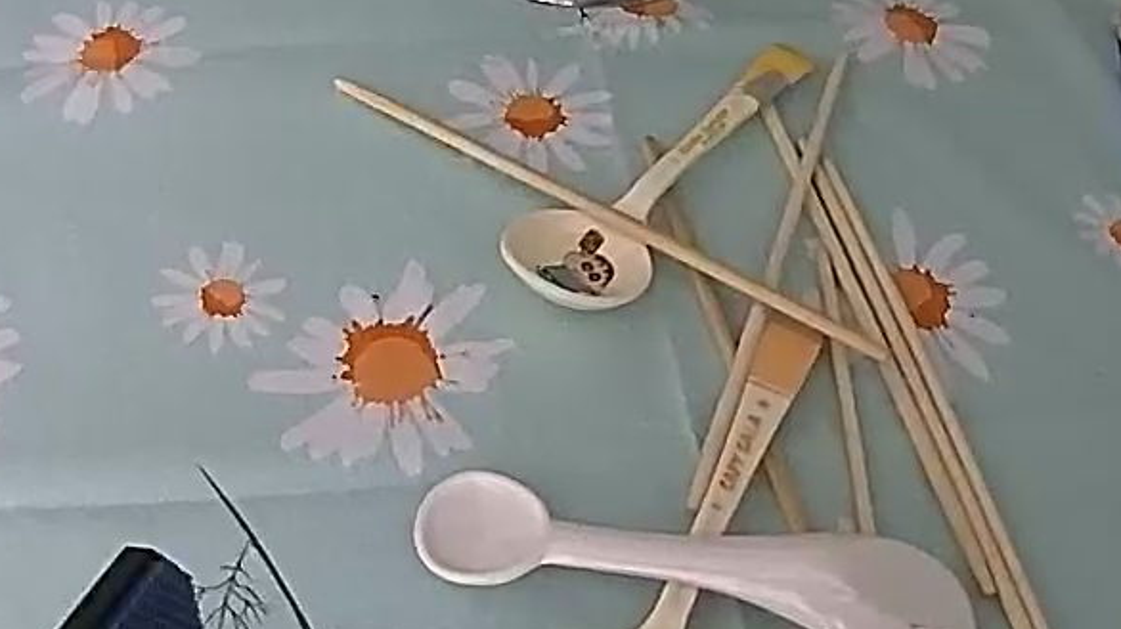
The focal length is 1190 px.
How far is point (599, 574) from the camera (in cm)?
27.9
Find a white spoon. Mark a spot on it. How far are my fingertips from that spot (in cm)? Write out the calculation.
Where the fingertips would meet: at (686, 541), depth ≈ 13.1 cm
White spoon: at (875, 599), depth ≈ 26.3 cm
Forward = object depth − fingertip depth = 26.3 − 13.1 = 13.2 cm
Right of the fingertips ≈ 4.3 cm
Down from the fingertips ≈ 5.0 cm
Total distance = √(forward² + right² + down²) = √(13.2² + 4.3² + 5.0²) = 14.8 cm
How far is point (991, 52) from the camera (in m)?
0.442
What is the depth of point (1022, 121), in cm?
41.9
